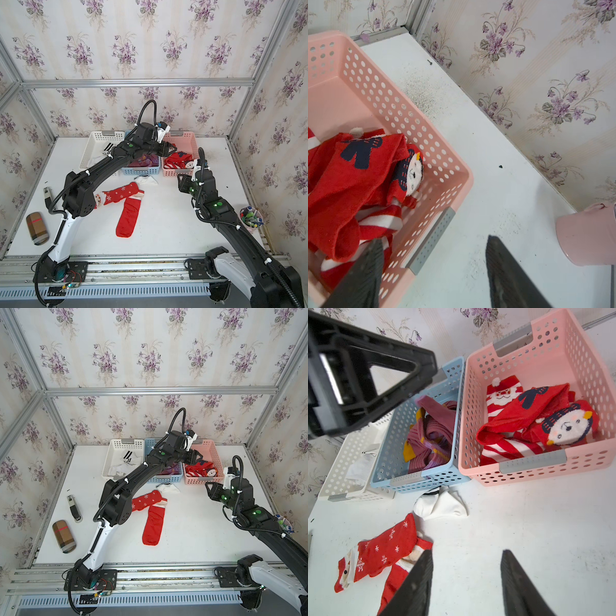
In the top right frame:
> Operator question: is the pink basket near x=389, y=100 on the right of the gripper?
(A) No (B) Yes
(A)
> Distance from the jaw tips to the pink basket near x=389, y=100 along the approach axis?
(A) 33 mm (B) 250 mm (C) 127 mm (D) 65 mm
(B)
